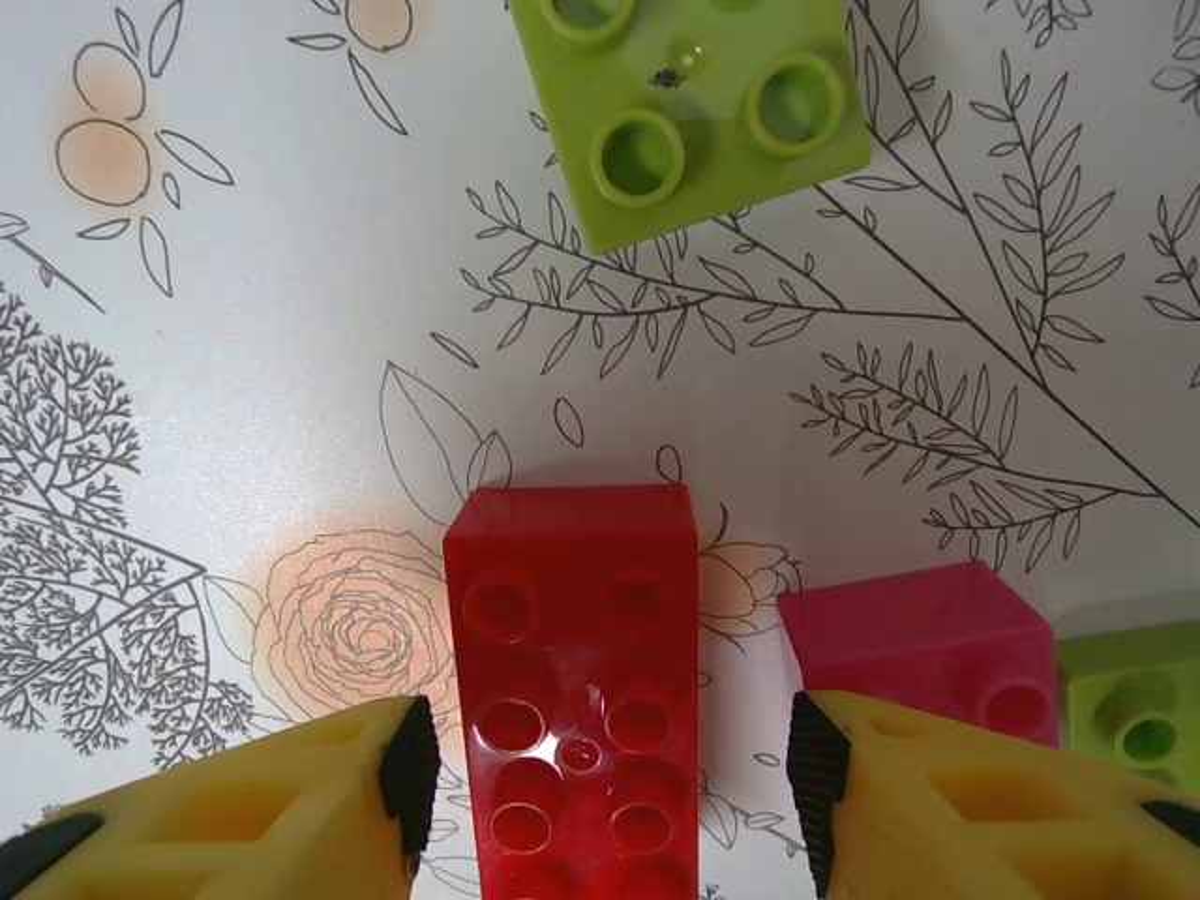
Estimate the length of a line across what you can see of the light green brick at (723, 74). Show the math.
Real size ≈ 3.1 cm
Endpoints: (552, 129), (846, 35)
Apparent size = √((846 − 552)² + (129 − 35)²) = 309 px
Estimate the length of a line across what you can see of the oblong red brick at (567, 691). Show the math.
Real size ≈ 3.1 cm
Endpoints: (458, 691), (698, 691)
Apparent size = 698 − 458 = 240 px
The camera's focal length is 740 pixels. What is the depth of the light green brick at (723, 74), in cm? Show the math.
Distance = focal length × real size / apparent size = 740 × 3.1 / 309 = 7.4 cm
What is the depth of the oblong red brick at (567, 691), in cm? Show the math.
Distance = focal length × real size / apparent size = 740 × 3.1 / 240 = 9.6 cm
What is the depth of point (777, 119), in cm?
7.4
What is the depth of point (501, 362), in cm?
10.3
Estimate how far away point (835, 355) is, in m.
0.101
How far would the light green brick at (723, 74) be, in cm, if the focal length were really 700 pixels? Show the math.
Distance = focal length × real size / apparent size = 700 × 3.1 / 309 = 7.0 cm
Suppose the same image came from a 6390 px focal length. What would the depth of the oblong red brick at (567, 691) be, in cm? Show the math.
Distance = focal length × real size / apparent size = 6390 × 3.1 / 240 = 82.5 cm
